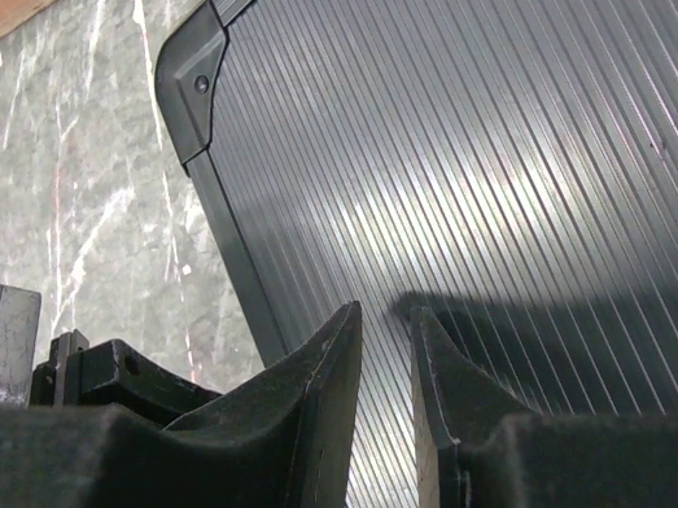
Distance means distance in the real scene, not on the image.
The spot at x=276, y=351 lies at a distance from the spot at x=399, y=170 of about 3 in.
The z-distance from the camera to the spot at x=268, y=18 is 7 in.
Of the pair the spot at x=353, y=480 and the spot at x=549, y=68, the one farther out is the spot at x=353, y=480.
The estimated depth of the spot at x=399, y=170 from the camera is 6 in.
